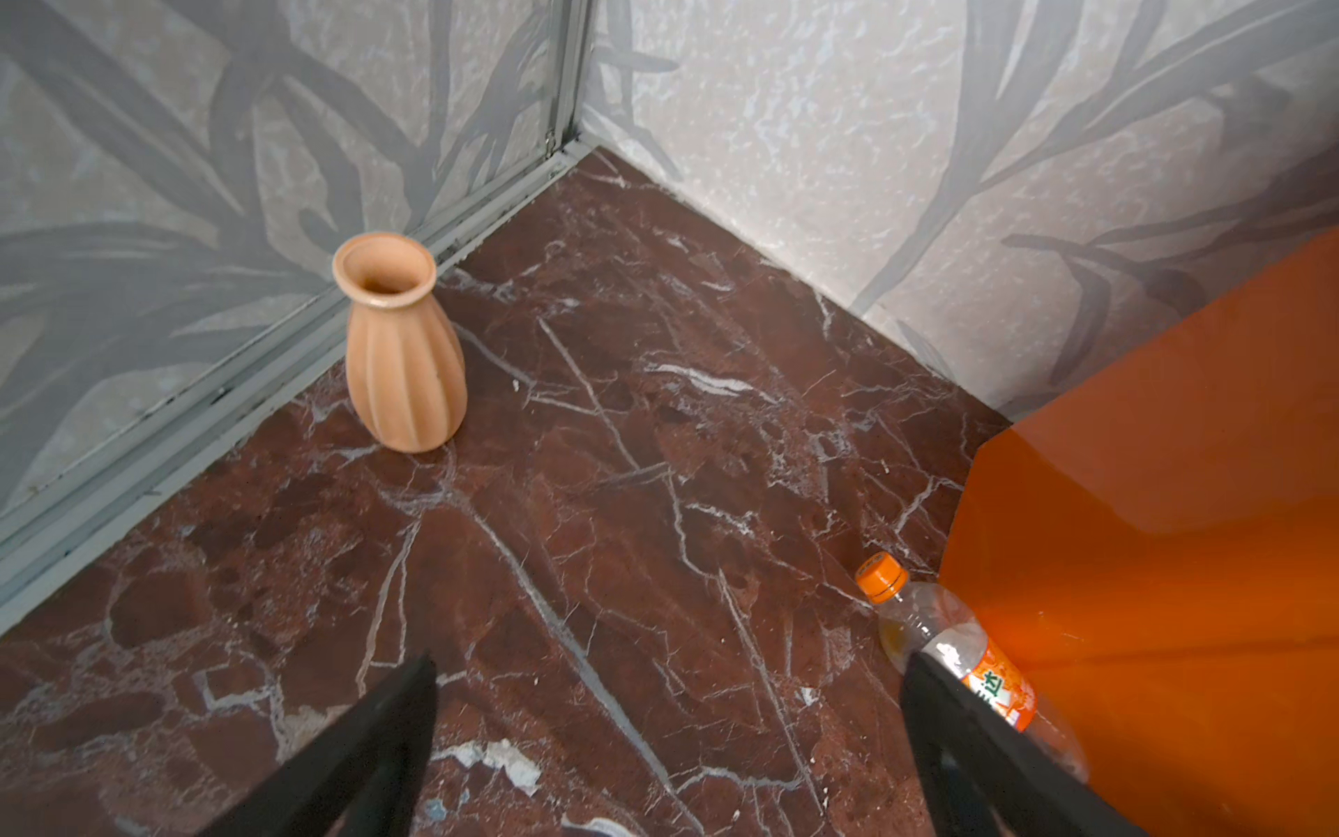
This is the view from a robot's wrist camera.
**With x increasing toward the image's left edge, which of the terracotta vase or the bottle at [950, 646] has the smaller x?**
the bottle

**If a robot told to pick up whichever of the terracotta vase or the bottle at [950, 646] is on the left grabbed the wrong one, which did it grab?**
the bottle

